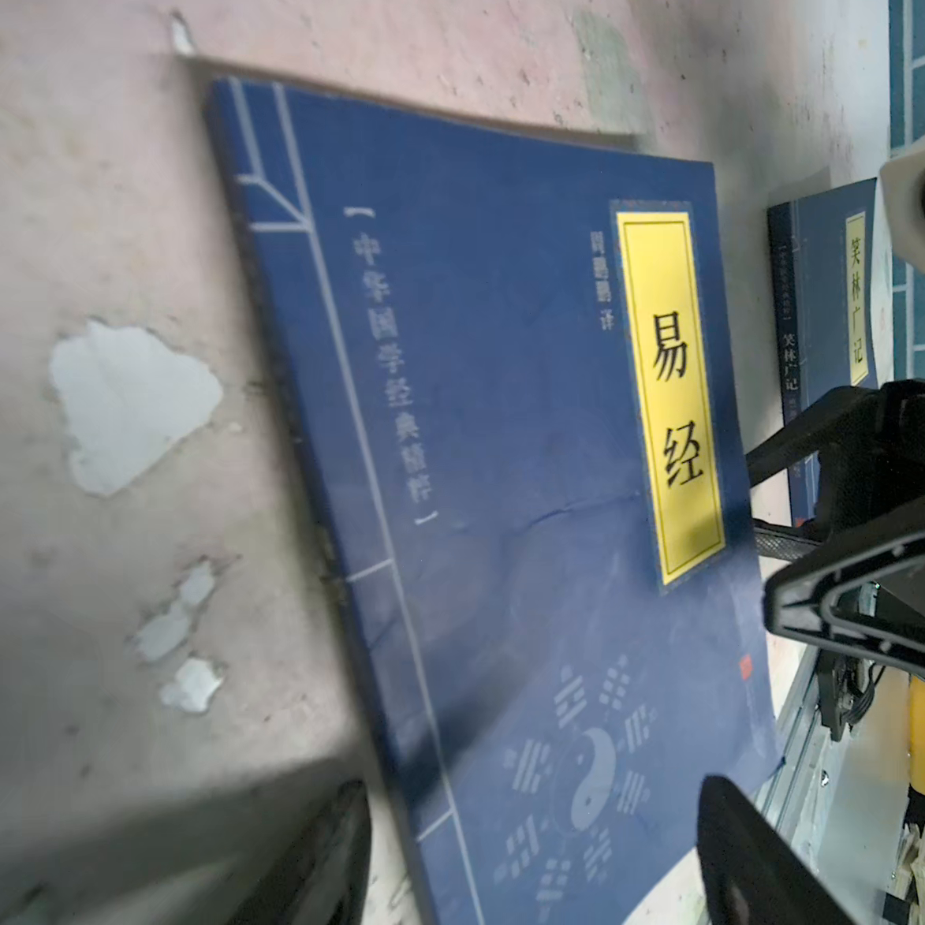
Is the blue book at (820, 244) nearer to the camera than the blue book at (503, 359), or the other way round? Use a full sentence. Checking the blue book at (503, 359) against the blue book at (820, 244), the one with less depth is the blue book at (503, 359).
